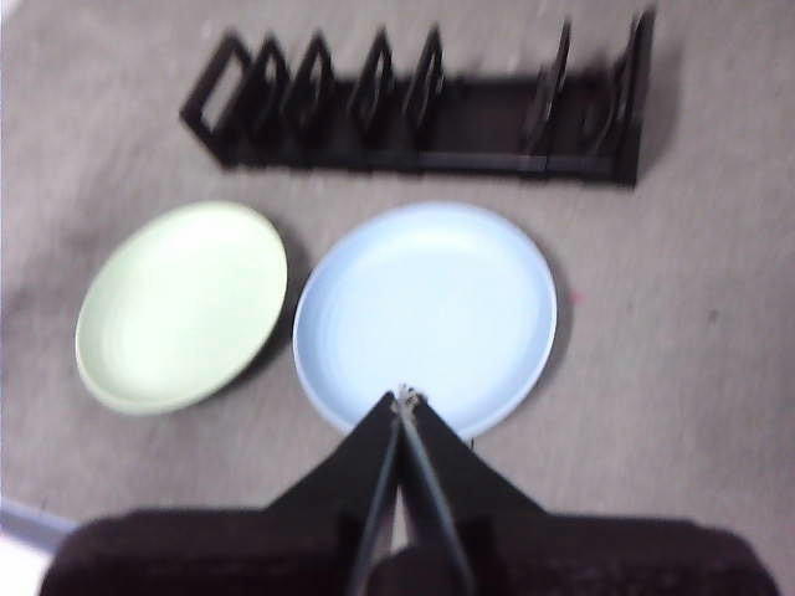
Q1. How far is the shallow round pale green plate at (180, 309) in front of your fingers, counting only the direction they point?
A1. 352 millimeters

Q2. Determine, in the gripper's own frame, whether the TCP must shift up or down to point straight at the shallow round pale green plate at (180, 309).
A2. down

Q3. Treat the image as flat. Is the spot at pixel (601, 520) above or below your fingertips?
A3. below

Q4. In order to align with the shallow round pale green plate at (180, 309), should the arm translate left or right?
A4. left

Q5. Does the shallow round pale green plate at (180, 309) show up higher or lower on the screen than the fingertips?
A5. higher

